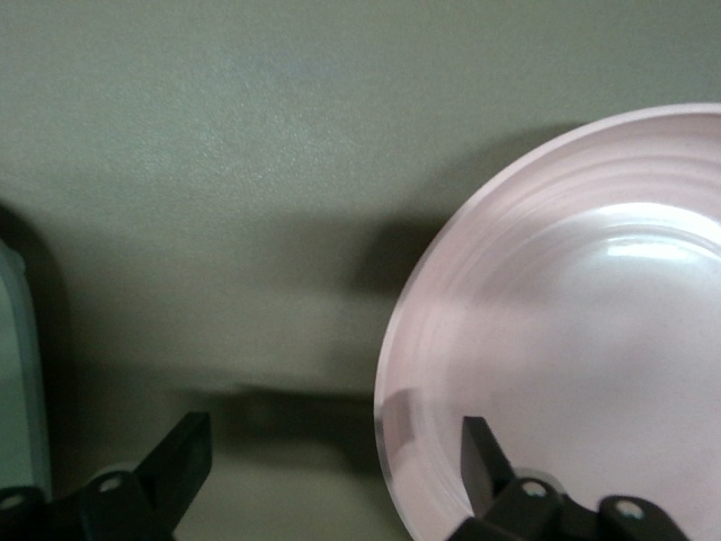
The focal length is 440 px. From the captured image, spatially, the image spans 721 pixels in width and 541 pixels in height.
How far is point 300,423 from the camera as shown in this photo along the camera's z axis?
178mm

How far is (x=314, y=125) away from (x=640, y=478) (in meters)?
0.189

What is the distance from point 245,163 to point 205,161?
0.015 m

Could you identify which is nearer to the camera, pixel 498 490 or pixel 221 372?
pixel 498 490

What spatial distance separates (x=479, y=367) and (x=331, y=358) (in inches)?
2.26

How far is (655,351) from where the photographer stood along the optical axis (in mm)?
167

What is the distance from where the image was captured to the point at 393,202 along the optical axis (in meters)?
0.162

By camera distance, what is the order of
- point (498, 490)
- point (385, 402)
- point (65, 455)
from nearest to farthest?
point (498, 490)
point (385, 402)
point (65, 455)

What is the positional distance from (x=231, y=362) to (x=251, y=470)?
48 mm

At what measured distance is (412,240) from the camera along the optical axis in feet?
0.543

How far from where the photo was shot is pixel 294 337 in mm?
171

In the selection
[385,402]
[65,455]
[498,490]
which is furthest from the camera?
[65,455]

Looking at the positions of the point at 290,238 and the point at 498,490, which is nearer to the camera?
the point at 498,490

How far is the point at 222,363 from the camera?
0.173 meters

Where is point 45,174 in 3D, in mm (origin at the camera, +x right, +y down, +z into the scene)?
(-119, -38, 162)

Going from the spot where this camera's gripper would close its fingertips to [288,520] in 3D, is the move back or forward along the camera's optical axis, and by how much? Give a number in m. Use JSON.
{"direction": "forward", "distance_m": 0.020}

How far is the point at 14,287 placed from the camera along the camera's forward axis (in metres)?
0.148

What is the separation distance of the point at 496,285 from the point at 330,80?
96 mm

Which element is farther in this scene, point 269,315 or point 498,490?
point 269,315

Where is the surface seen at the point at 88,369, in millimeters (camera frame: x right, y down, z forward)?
(-111, 38, 174)

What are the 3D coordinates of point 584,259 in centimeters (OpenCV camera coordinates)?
(8.2, -0.6, 16.2)

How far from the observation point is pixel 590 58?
153mm

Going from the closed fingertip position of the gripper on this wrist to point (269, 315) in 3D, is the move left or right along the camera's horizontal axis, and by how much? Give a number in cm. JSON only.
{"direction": "left", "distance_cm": 2.6}

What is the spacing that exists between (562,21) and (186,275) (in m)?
0.165

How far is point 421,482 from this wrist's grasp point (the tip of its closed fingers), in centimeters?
3.7

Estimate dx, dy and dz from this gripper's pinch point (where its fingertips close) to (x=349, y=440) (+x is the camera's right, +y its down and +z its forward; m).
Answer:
(0.004, 0.005, 0.015)

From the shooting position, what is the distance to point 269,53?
0.505ft
